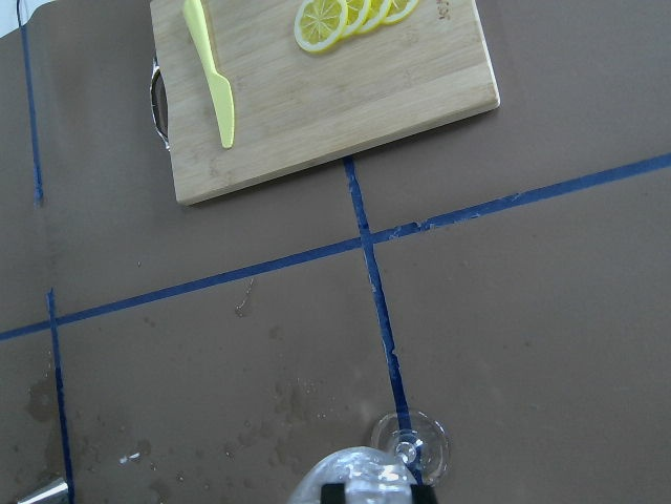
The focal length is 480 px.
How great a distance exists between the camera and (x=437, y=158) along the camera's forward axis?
431mm

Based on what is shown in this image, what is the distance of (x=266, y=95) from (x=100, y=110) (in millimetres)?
238

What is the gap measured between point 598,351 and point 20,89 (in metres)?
0.73

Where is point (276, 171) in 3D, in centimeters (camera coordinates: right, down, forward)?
(-5.9, -7.6, 47.0)

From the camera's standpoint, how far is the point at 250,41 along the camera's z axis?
492 mm

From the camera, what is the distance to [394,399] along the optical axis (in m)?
0.43

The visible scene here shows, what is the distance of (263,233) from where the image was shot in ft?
1.60

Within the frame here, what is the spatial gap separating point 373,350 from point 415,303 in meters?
0.06

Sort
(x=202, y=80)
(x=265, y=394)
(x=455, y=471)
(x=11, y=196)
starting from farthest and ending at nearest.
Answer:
(x=11, y=196) → (x=202, y=80) → (x=265, y=394) → (x=455, y=471)

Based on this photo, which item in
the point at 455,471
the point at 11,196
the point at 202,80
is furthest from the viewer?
the point at 11,196

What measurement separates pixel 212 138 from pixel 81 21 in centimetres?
27.9

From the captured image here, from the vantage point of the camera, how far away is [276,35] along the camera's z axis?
48.2 cm

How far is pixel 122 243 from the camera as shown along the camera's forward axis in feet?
1.81

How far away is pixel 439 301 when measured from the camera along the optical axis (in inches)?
16.52

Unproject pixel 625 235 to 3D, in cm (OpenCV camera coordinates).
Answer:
(22.3, -1.1, 37.4)

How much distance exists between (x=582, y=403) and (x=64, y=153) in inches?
24.34

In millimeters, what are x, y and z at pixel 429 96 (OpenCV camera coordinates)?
(80, -134, 421)

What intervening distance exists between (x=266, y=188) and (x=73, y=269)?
10.60 inches

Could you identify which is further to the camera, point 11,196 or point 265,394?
point 11,196

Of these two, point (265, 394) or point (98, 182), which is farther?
point (98, 182)

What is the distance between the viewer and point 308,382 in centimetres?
45.6

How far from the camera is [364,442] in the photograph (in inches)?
17.05

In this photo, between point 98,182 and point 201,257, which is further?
point 98,182
